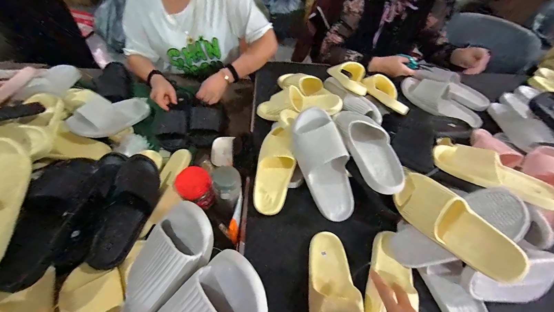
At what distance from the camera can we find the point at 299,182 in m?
0.628

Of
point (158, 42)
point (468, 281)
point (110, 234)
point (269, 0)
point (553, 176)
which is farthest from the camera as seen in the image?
point (269, 0)

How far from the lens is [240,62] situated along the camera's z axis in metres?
0.874

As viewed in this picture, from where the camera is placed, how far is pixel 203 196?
2.074 feet

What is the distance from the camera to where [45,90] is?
2.274 feet

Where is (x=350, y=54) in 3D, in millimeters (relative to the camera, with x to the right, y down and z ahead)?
(284, -390, 894)

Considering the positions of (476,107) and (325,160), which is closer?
(325,160)

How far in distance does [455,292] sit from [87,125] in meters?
1.049

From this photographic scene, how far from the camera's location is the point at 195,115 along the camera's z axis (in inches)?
33.65

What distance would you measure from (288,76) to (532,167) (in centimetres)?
76.8

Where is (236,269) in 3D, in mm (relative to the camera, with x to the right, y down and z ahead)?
(-49, 137, 282)

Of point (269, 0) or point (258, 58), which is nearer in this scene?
point (258, 58)

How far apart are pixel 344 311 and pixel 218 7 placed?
968mm

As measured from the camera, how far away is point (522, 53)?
1.216 meters

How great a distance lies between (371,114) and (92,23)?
8.015 ft

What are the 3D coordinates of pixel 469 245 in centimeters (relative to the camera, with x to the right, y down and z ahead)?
(36.5, 16.9, 44.1)

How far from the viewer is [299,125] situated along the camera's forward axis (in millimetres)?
588

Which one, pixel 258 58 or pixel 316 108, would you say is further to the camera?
pixel 258 58

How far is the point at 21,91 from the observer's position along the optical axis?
0.653m

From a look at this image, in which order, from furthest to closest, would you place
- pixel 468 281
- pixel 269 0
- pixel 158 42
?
pixel 269 0 > pixel 158 42 > pixel 468 281

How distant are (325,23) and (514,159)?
1010mm

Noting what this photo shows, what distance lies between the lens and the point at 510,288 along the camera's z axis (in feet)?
1.595

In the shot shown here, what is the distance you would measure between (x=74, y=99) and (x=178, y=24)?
0.427m
